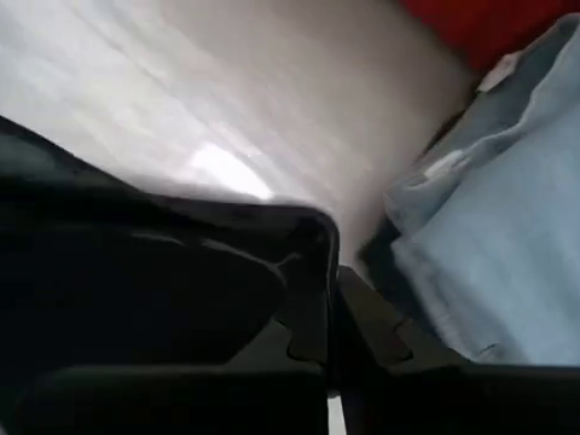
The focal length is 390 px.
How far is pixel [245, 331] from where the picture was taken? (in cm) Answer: 25.6 cm
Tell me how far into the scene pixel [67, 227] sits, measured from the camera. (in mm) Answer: 245 mm
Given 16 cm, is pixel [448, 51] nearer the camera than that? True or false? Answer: false
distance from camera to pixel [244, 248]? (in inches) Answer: 10.6 in
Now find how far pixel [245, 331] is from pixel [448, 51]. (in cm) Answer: 30.6 cm
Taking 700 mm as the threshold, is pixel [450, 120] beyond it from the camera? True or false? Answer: false
